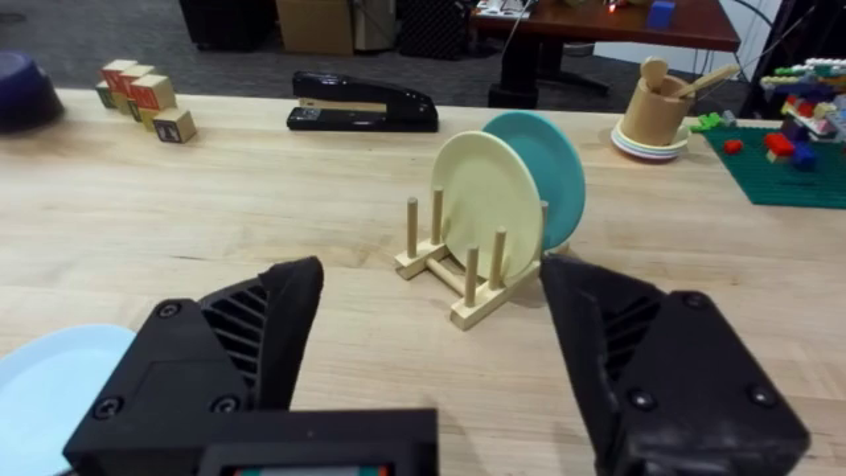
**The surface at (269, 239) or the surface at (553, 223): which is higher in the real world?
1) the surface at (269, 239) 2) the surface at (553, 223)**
2

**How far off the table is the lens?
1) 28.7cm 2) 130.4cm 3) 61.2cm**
1

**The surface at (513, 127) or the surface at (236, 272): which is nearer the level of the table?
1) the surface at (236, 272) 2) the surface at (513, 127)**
1

